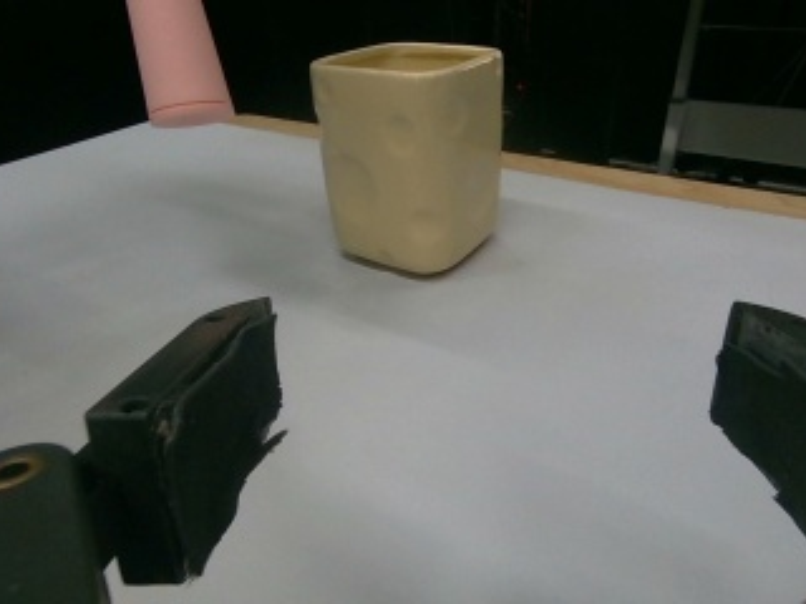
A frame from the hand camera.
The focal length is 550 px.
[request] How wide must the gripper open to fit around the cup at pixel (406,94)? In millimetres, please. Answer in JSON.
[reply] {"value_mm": 97}
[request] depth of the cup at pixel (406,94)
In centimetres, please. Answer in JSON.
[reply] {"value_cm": 25.0}
